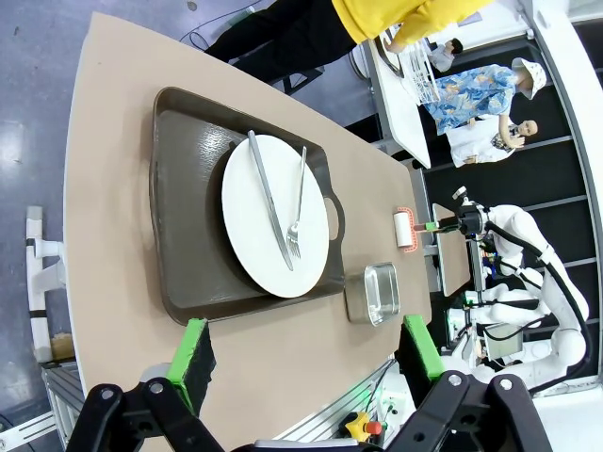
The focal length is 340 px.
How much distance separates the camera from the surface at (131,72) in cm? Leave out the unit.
35.7
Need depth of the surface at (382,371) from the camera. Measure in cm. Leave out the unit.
109.3
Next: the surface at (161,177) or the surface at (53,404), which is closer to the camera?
surface at (161,177)
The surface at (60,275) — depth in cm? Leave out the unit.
77.2
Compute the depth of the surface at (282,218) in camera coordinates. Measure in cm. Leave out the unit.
53.7
